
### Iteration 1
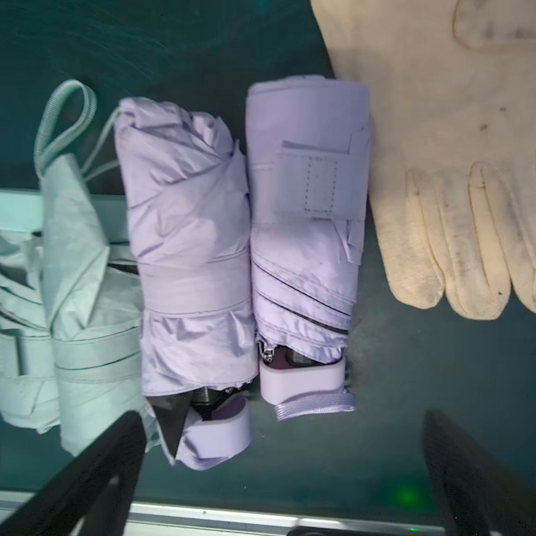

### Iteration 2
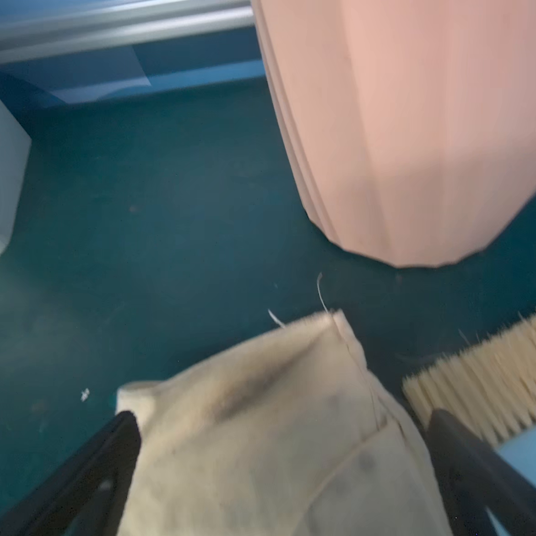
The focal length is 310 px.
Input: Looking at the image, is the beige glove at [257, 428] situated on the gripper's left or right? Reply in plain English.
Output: From what I can see, left.
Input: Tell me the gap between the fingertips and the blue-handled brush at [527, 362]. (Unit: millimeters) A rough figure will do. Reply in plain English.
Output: My estimate: 151 mm.
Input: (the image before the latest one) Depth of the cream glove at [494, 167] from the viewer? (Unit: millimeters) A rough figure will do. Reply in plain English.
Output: The depth is 178 mm.
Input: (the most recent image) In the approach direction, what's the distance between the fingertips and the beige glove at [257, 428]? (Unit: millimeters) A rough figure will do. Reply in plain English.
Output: 41 mm forward.
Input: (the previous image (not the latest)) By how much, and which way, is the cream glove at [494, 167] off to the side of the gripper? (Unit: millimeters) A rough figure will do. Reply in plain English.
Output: Close to 124 mm to the right.
